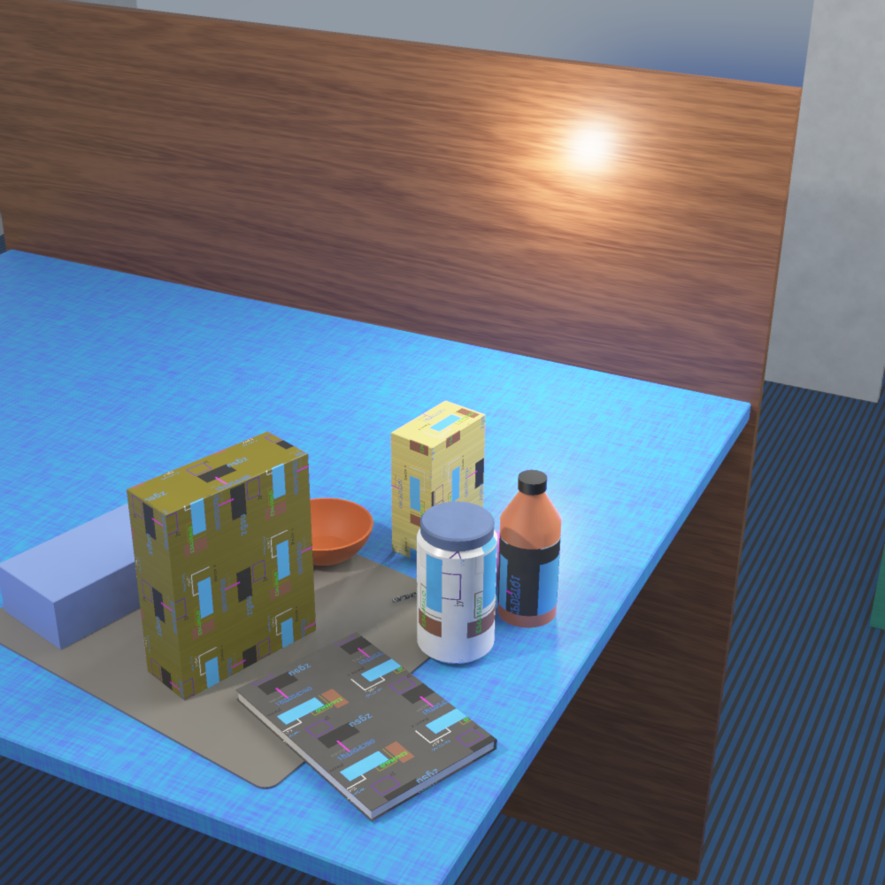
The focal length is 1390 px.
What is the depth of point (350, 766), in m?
1.26
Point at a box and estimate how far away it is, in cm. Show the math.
Position in the image: (223, 561)
Edges: (214, 453), (240, 670)
Apparent size = sqrt((240 - 214)**2 + (670 - 453)**2) = 219 px
Physical size ~ 22.4 cm
Depth = focal length * physical size / apparent size = 1390 * 22.4 / 219 = 142.2 cm
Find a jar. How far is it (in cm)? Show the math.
Position in the image: (456, 581)
Edges: (457, 502), (457, 663)
Apparent size = 663 - 502 = 161 px
Physical size ~ 16.3 cm
Depth = focal length * physical size / apparent size = 1390 * 16.3 / 161 = 140.7 cm
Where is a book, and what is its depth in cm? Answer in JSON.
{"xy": [365, 724], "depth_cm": 131.3}
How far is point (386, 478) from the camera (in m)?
1.75
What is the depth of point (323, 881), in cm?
236.6
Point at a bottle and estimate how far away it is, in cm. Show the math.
Position in the image: (529, 555)
Edges: (525, 627), (533, 469)
Apparent size = sqrt((533 - 525)**2 + (627 - 469)**2) = 158 px
Physical size ~ 17.3 cm
Depth = focal length * physical size / apparent size = 1390 * 17.3 / 158 = 152.2 cm
